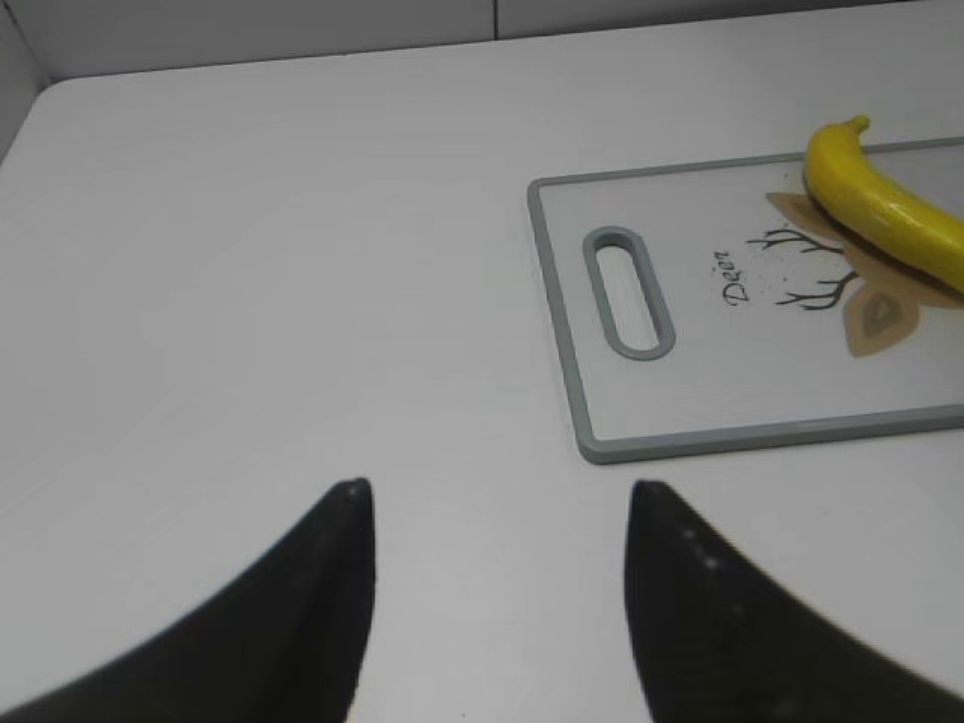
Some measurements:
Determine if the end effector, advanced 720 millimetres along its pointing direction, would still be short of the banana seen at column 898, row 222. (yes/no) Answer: No
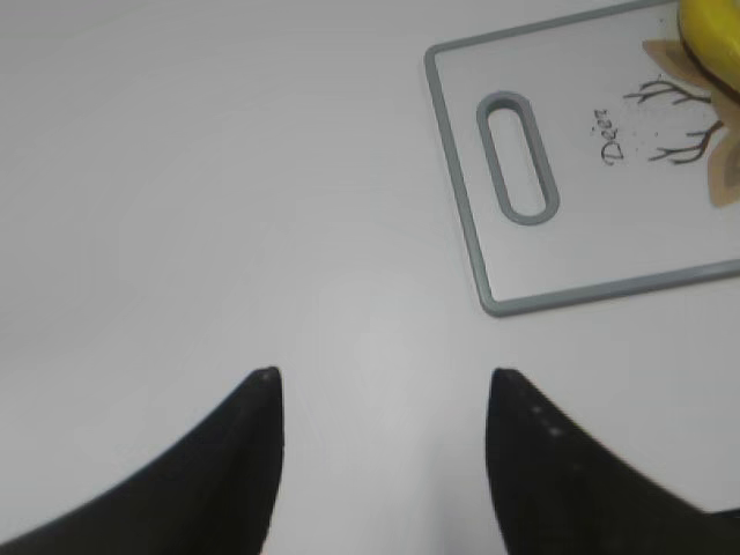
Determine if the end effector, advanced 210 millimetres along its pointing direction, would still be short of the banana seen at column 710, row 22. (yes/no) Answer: Yes
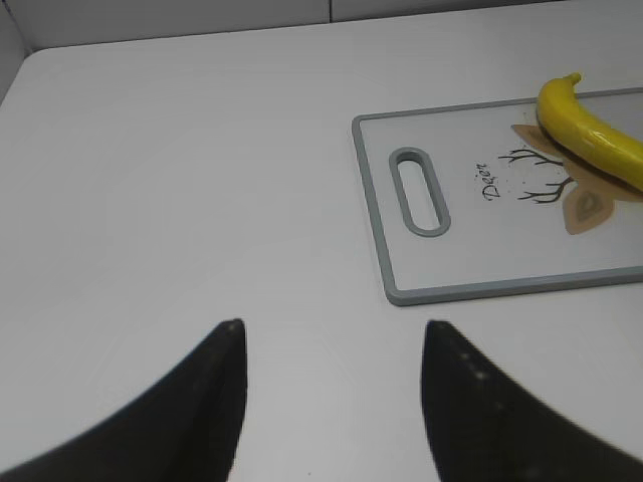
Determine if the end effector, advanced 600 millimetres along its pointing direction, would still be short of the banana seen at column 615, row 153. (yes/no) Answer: No
